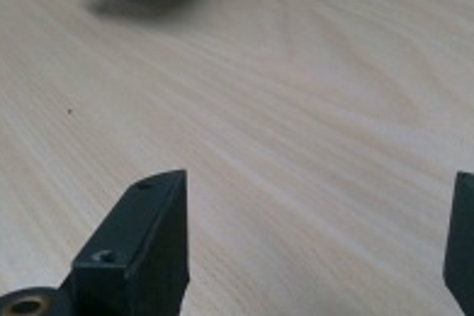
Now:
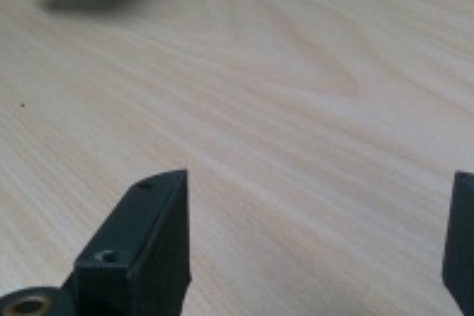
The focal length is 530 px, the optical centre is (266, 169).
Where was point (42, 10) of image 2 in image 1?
[92, 15]
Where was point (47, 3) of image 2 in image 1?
[96, 7]
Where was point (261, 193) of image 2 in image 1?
[315, 220]
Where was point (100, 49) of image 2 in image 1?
[150, 58]
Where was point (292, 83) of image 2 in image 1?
[349, 106]
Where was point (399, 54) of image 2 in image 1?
[462, 81]
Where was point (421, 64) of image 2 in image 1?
out of view
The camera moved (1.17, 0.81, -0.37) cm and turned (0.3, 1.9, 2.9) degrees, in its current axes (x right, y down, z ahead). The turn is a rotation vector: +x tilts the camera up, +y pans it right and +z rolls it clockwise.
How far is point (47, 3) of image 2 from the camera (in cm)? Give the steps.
In image 1: (96, 7)
Lens distortion: small
Corrected for the turn = (96, 7) rotated by (-0.3, -1.9, -2.9) degrees = (69, 18)
Shift in x = 69 - 47 = 22 px
Pixels from centre = 69 - 266 = -197 px
Depth = (focal length · move right - pixels from centre · move ahead) / shift = (530 · 1.17 - (-197) · (-0.37)) / 22 = (620.1 - 72.89) / 22 = 547.21 / 22 = 24.9 cm
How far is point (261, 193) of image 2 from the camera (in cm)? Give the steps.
In image 1: (315, 220)
Lens distortion: small
Corrected for the turn = (315, 220) rotated by (-0.3, -1.9, -2.9) degrees = (300, 221)
Shift in x = 300 - 261 = 39 px
Pixels from centre = 300 - 266 = 34 px
Depth = (focal length · move right - pixels from centre · move ahead) / shift = (530 · 1.17 - 34 · (-0.37)) / 39 = (620.1 - (-12.58)) / 39 = 632.68 / 39 = 16.2 cm
